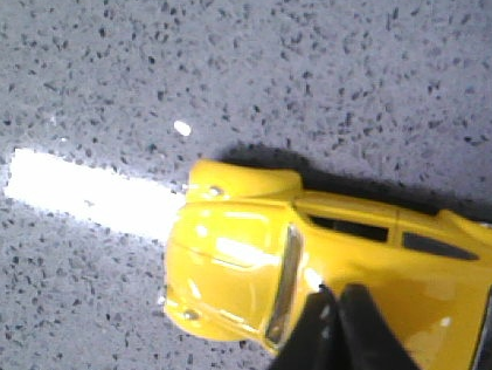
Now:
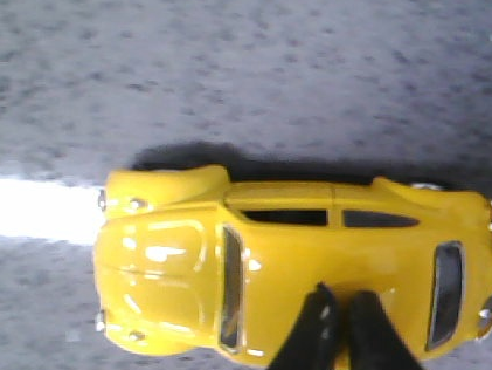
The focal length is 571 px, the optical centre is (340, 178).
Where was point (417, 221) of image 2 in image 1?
moved
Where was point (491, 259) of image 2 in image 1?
moved
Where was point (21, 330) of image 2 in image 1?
hidden
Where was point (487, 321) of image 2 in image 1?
moved
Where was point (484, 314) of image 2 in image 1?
moved
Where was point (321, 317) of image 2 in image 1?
on the gripper
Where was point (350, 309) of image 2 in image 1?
on the gripper
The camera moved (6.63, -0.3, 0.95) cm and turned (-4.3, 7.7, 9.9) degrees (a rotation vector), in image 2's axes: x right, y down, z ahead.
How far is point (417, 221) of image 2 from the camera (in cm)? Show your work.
Same point in image 1: it moved, so can't triangulate
Depth by eye ≈ 13.2 cm
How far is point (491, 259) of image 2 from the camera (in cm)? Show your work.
Same point in image 1: it moved, so can't triangulate
Depth by eye ≈ 13.6 cm
